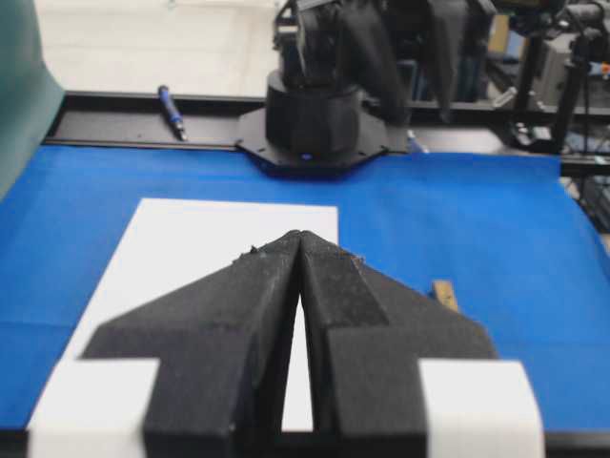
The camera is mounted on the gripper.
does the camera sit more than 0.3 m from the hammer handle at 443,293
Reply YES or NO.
NO
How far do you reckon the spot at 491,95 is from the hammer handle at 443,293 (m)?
3.194 m
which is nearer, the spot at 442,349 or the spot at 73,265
The spot at 442,349
